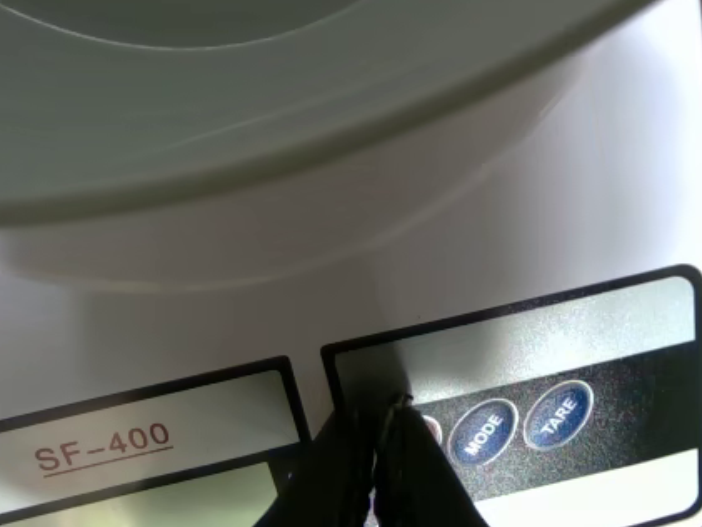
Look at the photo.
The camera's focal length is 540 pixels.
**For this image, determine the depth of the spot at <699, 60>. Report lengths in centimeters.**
8.4 cm from the camera.

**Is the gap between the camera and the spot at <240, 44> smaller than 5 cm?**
no

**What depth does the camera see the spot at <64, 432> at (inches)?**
About 3.7 in from the camera.

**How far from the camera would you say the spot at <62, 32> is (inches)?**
Somewhere near 3.5 in.

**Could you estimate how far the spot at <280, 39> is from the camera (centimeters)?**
It's about 8.9 cm away.

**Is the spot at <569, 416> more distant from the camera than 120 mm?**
no

